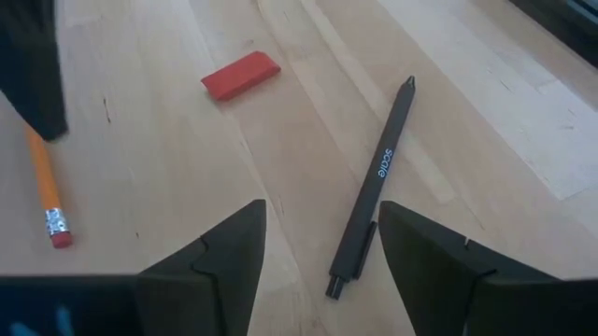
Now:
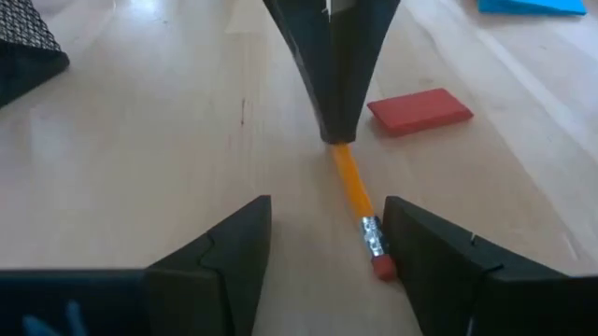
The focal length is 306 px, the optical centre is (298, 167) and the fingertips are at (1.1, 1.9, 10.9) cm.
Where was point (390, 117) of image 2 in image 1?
[218, 88]
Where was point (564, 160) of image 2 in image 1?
[343, 96]
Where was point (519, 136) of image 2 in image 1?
[313, 79]
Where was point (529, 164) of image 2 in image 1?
[320, 107]
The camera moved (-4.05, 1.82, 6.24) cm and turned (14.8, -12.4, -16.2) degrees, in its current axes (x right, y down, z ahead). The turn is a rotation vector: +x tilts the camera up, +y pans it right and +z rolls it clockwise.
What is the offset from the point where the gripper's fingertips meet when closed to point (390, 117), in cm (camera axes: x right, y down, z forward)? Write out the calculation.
Match in image 1: (218, 88)
Lens distortion: small
With the camera's turn undone = (218, 88) rotated by (-14.8, 12.4, 16.2) degrees = (300, 160)
Parallax in x = 300 - 390 = -90 px
Pixels from centre = 300 - 298 = 2 px
Depth = (focal length * move right - pixels from centre * move ahead) / parallax = (306 * (-4.05) - 2 * 6.24) / (-90) = (-1239.3 - 12.48) / (-90) = -1251.78 / (-90) = 13.9 cm
Right of the camera = (x - centre x) * depth / focal length = (390 - 298) * 13.9 / 306 = 4.2 cm
Down from the camera = (y - centre y) * depth / focal length = (117 - 167) * 13.9 / 306 = -2.3 cm
Offset = (right, down, depth) - fingertips = (4.2, -2.3, 13.9) - (1.1, 1.9, 10.9) = (3.1, -4.2, 3.0) cm
Is that point where the fingertips would close? no
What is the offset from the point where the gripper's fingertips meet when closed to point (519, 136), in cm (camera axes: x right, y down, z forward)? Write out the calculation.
Match in image 1: (313, 79)
Lens distortion: small
With the camera's turn undone = (313, 79) rotated by (-14.8, 12.4, 16.2) degrees = (392, 175)
Parallax in x = 392 - 519 = -127 px
Pixels from centre = 392 - 298 = 94 px
Depth = (focal length * move right - pixels from centre * move ahead) / parallax = (306 * (-4.05) - 94 * 6.24) / (-127) = (-1239.3 - 586.56) / (-127) = -1825.86 / (-127) = 14.4 cm
Right of the camera: about 10.6 cm
Down from the camera: about -1.5 cm
Offset = (right, down, depth) - fingertips = (10.6, -1.5, 14.4) - (1.1, 1.9, 10.9) = (9.5, -3.4, 3.5) cm
Is that point where the fingertips would close? no
